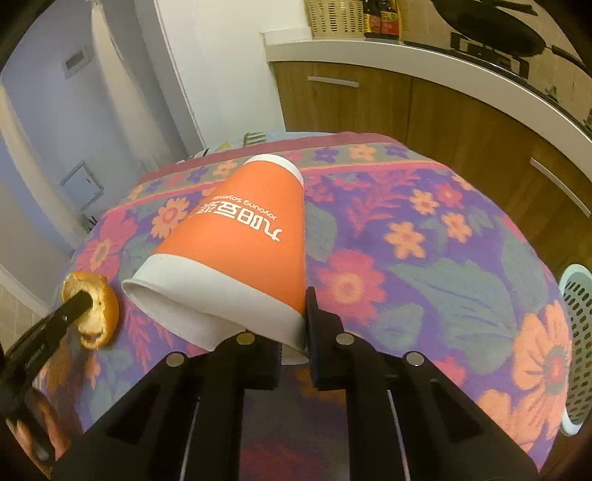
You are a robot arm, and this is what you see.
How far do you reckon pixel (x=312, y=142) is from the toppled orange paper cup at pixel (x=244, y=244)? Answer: roughly 19.3cm
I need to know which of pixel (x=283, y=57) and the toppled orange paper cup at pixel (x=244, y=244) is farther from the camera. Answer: pixel (x=283, y=57)
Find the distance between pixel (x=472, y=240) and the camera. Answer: roughly 13.6cm
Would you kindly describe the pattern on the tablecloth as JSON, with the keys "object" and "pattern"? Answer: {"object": "tablecloth", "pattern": "floral, with flowers and leaves"}
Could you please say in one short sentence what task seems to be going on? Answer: A gripper seems to be picking up or placing a paper cup at a table.
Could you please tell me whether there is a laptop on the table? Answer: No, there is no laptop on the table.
